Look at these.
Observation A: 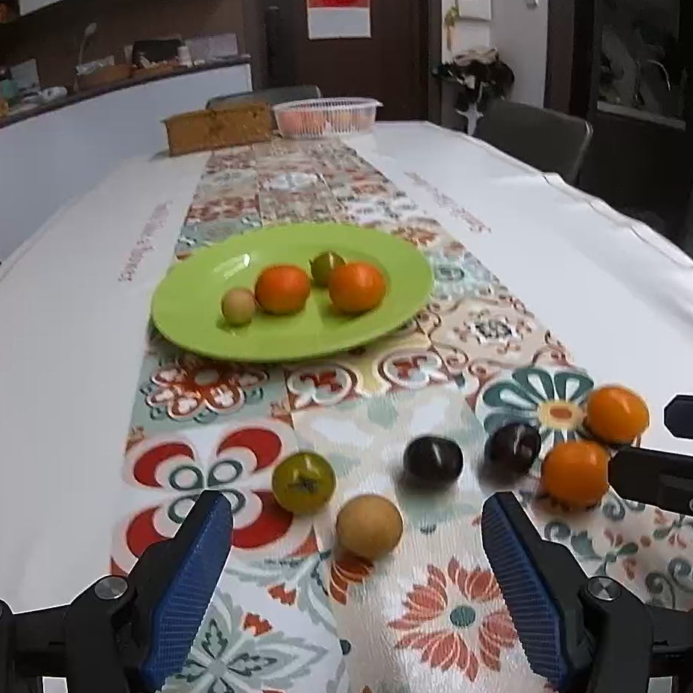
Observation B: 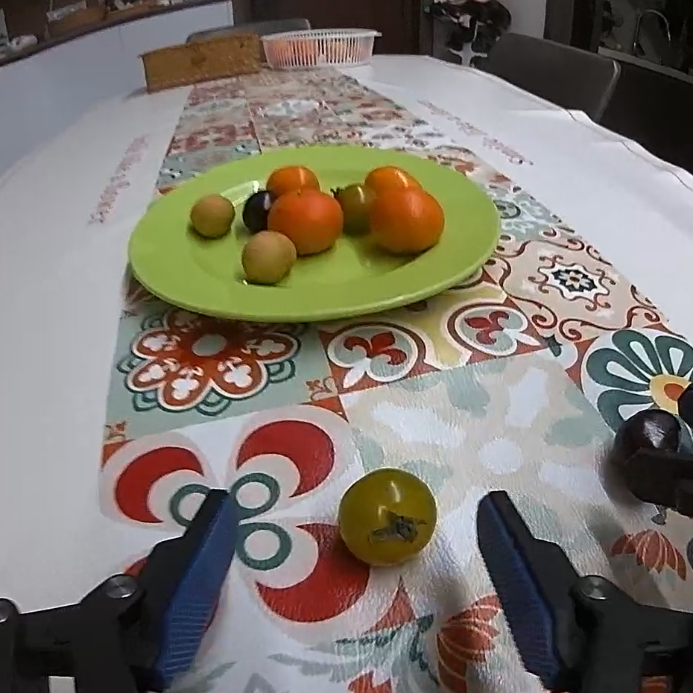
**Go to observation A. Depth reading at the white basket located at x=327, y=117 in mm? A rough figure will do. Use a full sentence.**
From where the picture was taken, the white basket located at x=327, y=117 is about 935 mm away.

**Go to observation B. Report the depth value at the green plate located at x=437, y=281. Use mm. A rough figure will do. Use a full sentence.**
Seen from the camera, the green plate located at x=437, y=281 lies at a depth of 198 mm.

